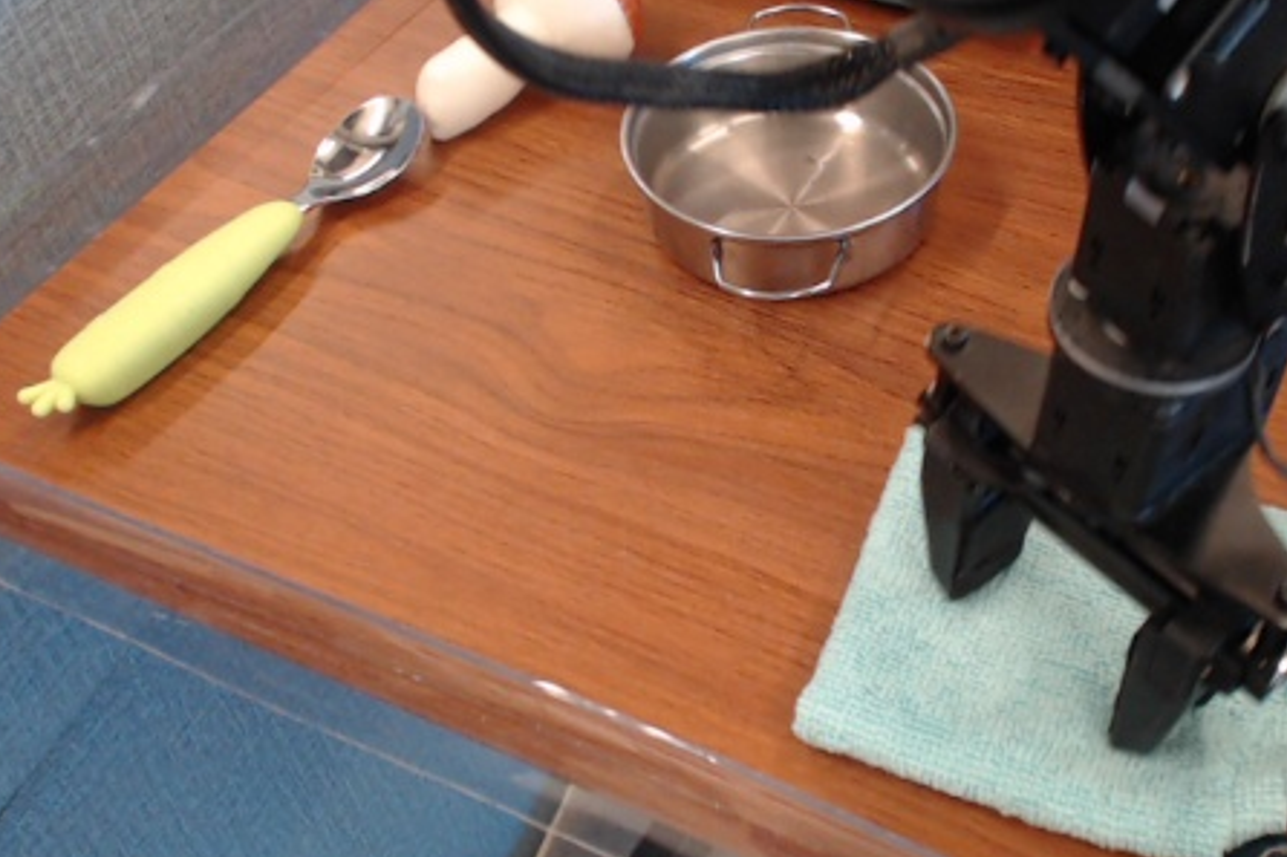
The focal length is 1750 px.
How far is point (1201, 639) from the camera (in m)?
0.352
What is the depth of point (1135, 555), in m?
0.369
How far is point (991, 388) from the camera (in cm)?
37.5
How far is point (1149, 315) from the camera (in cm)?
31.4
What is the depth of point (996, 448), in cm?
38.7
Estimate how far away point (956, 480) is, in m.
0.385
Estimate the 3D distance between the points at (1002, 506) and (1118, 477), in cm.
6.2
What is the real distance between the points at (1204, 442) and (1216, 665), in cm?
4.7
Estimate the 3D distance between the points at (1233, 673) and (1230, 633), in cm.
1.1
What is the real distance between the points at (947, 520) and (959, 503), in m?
0.009
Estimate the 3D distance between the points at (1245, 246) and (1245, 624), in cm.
9.7
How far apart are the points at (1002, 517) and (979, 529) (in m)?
0.008
